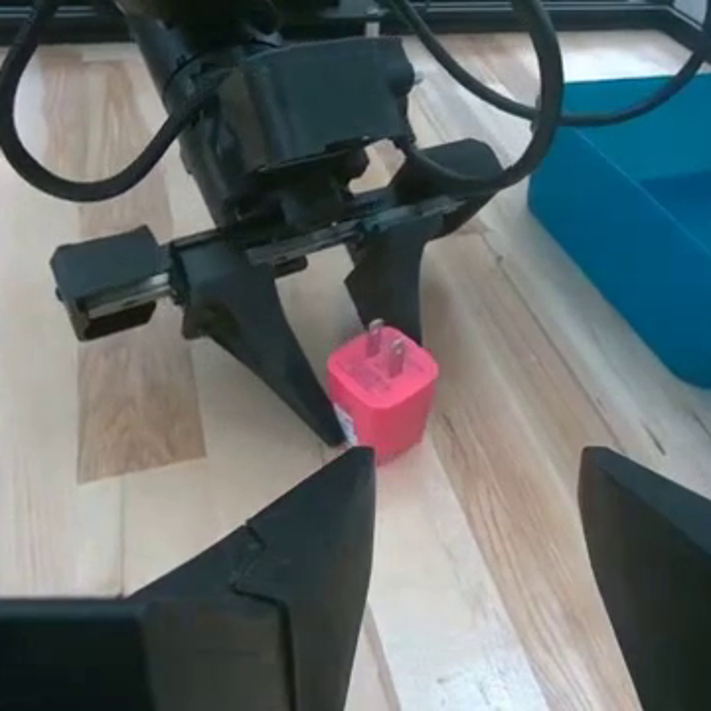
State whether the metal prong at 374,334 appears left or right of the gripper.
Left, that's it.
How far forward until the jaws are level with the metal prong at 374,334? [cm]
The metal prong at 374,334: 13.2 centimeters.
